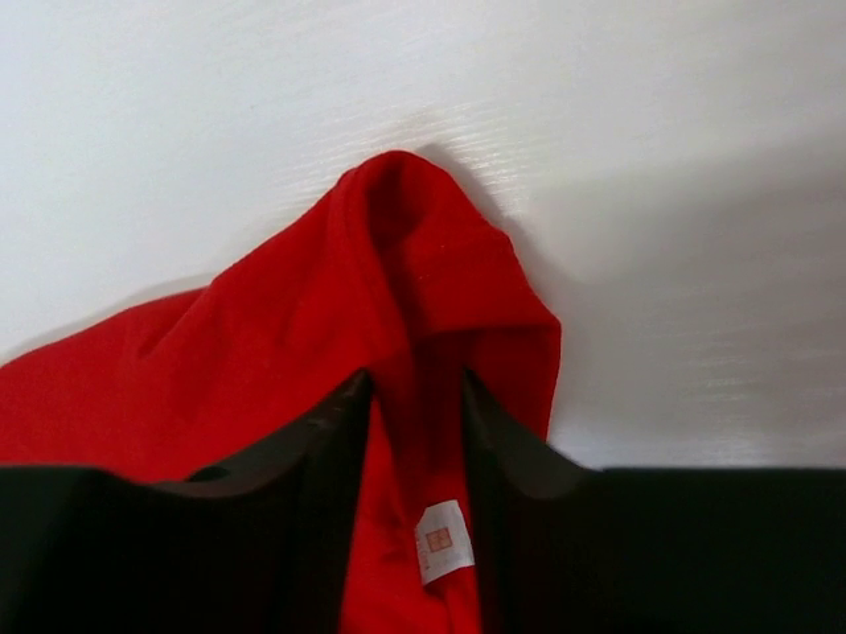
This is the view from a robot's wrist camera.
the white label at (444, 542) less than 1 inch from the end effector fingertips
no
